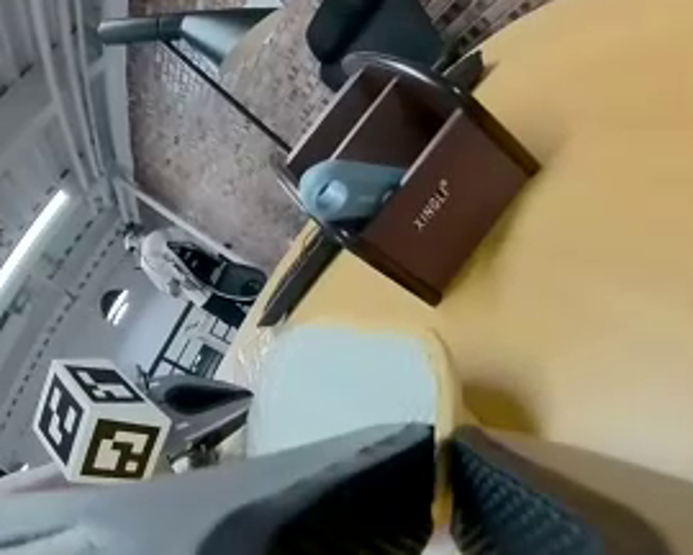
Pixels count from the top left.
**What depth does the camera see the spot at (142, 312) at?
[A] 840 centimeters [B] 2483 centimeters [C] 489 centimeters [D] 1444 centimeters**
C

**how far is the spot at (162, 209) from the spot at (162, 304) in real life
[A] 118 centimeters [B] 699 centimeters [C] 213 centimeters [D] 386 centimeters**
A

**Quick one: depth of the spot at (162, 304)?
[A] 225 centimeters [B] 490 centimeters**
B

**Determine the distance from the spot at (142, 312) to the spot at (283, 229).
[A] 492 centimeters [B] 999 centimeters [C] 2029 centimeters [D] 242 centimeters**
D

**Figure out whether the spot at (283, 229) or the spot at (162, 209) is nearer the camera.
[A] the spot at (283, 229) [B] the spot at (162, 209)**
A

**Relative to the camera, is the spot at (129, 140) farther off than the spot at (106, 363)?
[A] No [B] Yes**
B

